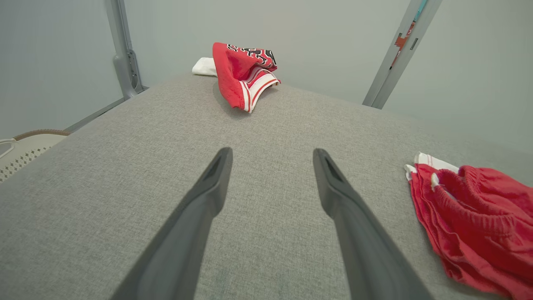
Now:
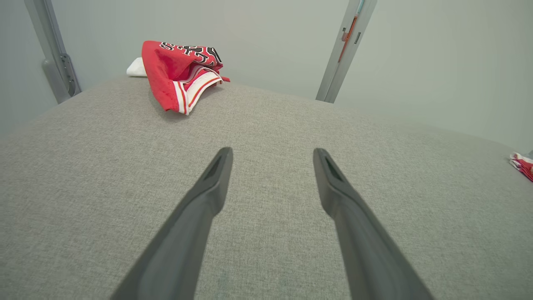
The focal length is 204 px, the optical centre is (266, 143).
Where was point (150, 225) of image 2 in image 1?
[225, 210]
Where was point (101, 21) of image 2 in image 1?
[164, 22]
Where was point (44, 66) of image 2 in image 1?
[114, 61]
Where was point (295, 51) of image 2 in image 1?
[345, 55]
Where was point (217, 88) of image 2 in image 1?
[272, 89]
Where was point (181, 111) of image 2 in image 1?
[246, 108]
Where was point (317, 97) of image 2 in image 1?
[364, 102]
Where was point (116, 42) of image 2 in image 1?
[176, 42]
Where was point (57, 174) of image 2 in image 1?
[144, 157]
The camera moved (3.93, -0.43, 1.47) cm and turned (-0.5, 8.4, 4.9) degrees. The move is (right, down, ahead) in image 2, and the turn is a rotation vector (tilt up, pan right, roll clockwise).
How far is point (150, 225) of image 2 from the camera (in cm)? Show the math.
In image 1: (225, 210)
Lens distortion: small
With the camera's turn undone = (225, 210) rotated by (0.5, -8.4, -4.9) degrees = (199, 215)
Parallax in x = 199 - 150 = 49 px
Pixels from centre = 199 - 266 = -67 px
Depth = (focal length × move right - pixels from centre × move ahead) / parallax = (204 × 3.93 - (-67) × 1.47) / 49 = (801.72 - (-98.49)) / 49 = 900.21 / 49 = 18.4 cm
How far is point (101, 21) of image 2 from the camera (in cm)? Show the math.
In image 1: (164, 22)
Lens distortion: too large to triangulate
Depth by eye ≈ 65.8 cm
